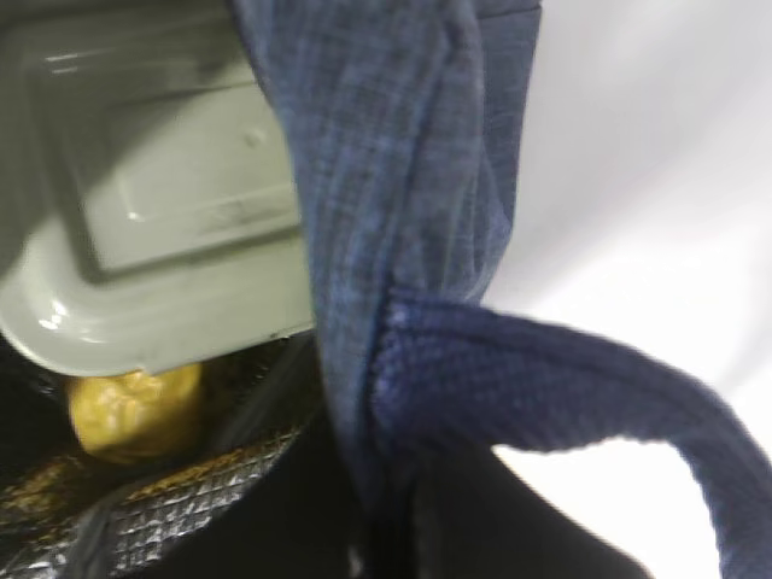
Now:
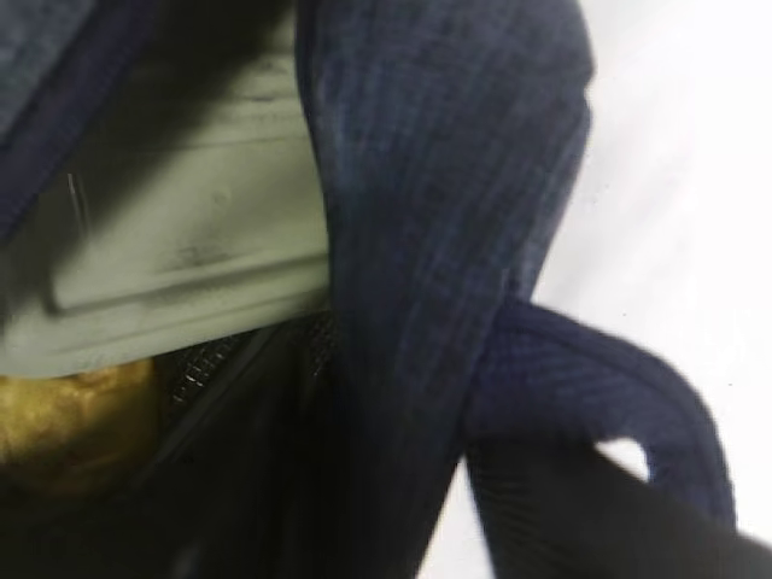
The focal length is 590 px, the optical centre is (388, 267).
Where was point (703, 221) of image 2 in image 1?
out of view
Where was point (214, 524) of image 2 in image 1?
on the gripper
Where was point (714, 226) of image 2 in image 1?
out of view
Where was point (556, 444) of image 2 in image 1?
on the gripper
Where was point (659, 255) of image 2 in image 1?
out of view
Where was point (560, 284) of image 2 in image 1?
out of view
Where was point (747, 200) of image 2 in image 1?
out of view
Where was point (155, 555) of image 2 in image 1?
on the gripper
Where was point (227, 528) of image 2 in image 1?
on the gripper
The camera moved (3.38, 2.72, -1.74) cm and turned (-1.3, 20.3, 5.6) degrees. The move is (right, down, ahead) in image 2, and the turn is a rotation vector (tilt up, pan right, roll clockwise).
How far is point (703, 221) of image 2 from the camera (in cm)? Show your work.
Same point in image 1: out of view, so can't triangulate
Depth ≈ 27.8 cm
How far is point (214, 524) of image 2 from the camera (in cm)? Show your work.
Same point in image 1: it moves with the camera, so can't triangulate
Depth ≈ 6.5 cm
